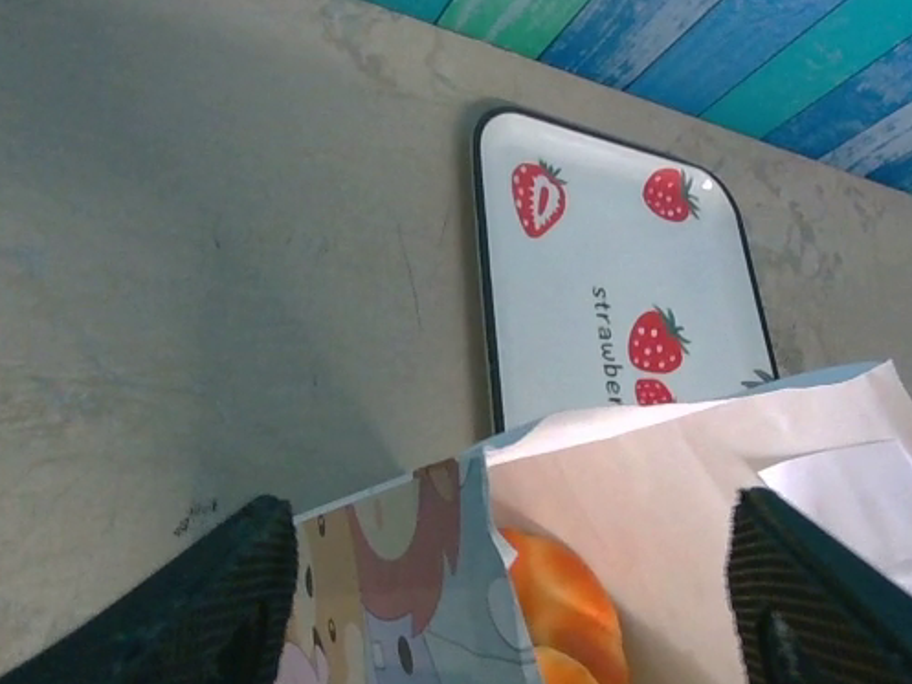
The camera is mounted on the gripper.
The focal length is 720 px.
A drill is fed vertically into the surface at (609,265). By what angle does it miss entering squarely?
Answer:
about 1°
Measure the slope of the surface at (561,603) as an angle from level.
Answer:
about 42°
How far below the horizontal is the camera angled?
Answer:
about 55°
